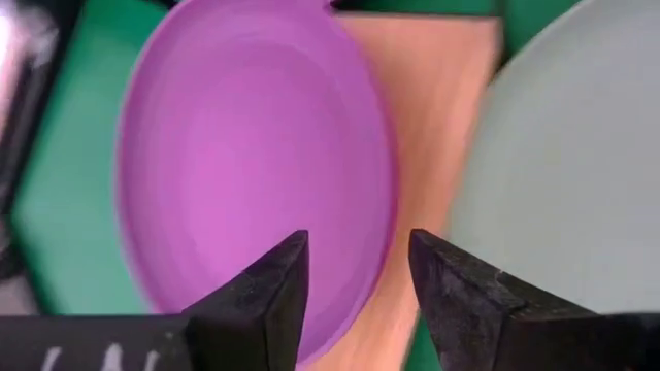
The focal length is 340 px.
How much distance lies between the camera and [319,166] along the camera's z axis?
161mm

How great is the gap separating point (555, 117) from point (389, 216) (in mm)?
87

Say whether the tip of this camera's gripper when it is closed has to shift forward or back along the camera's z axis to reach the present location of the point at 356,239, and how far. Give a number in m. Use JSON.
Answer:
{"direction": "forward", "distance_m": 0.039}

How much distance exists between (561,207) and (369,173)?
0.089m

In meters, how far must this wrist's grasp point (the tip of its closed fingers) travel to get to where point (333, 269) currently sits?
0.051

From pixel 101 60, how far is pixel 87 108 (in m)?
0.062

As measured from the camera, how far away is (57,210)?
1.424 feet

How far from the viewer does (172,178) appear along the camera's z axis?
0.212 m

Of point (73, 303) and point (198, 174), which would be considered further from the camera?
point (73, 303)

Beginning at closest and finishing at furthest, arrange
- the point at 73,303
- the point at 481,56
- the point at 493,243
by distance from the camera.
the point at 481,56 < the point at 493,243 < the point at 73,303

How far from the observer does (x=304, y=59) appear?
156 millimetres

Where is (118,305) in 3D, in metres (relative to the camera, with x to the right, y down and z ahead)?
(-0.240, 0.131, 0.370)

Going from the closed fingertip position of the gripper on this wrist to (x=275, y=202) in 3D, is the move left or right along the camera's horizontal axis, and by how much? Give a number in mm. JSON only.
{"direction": "left", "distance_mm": 40}

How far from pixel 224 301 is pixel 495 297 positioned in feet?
0.165

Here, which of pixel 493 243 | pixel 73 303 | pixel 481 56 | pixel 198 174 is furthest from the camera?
pixel 73 303

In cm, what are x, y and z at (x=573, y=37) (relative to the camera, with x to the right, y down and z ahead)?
(9.8, -6.2, 13.4)

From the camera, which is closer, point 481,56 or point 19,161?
point 481,56

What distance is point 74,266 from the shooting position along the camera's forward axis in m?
0.419

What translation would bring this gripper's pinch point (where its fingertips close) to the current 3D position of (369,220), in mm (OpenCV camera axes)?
(6, -6, 34)

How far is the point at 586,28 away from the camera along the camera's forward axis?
0.132 m

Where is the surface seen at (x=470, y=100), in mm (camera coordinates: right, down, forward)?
(57, -37, 138)

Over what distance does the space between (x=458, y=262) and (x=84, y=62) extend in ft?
1.495

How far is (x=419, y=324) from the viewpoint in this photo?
7.48 inches

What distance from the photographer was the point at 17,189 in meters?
0.499

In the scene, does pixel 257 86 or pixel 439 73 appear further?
pixel 257 86

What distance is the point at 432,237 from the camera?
9.8 centimetres

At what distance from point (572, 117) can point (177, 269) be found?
0.226 m
